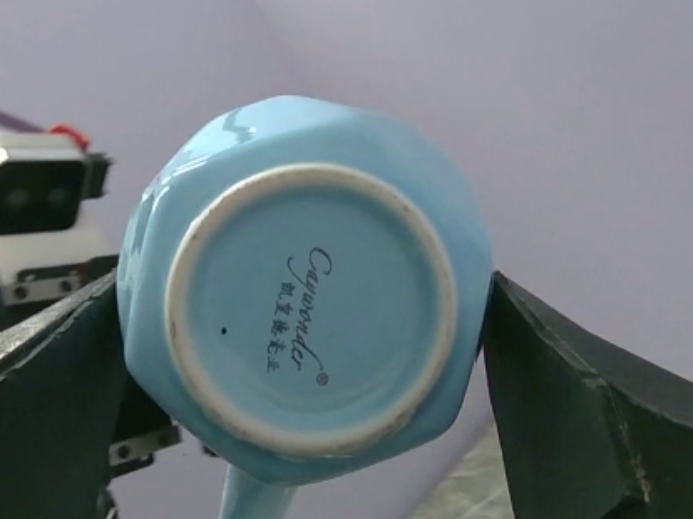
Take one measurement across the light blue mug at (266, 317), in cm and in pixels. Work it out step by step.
True size ≈ 6.7 cm
Opposite edges: (142, 386), (477, 203)
Size in the image = sqrt((477 - 142)^2 + (386 - 203)^2) = 382 px
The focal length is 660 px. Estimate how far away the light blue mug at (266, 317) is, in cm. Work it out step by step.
Distance = focal length * true size / size in the image = 660 * 6.7 / 382 = 11.6 cm
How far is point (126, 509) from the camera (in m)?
0.72
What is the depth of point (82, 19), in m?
0.78
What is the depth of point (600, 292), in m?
0.70
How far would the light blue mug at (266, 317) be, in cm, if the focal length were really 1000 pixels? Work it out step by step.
Distance = focal length * true size / size in the image = 1000 * 6.7 / 382 = 17.5 cm
